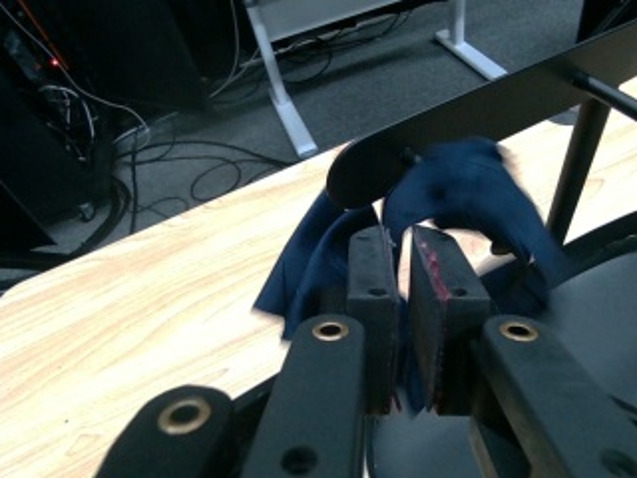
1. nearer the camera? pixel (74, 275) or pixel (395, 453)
pixel (395, 453)
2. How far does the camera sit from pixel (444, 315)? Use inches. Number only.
2.9
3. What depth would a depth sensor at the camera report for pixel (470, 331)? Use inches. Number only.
3.0
